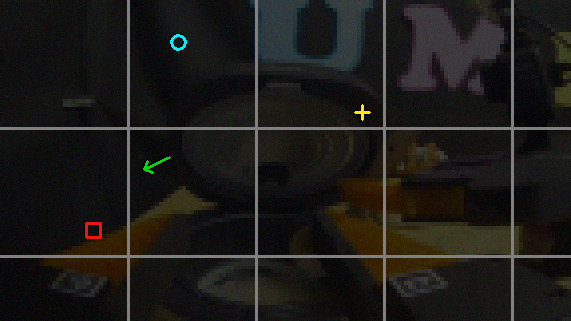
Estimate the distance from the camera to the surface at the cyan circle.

Around 85.0 cm

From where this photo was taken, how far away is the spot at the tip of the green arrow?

Around 103.8 cm

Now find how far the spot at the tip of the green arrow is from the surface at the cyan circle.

Around 49.8 cm

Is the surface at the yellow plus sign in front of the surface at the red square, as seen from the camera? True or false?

True

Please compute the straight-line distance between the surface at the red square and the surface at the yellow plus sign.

Around 119.2 cm

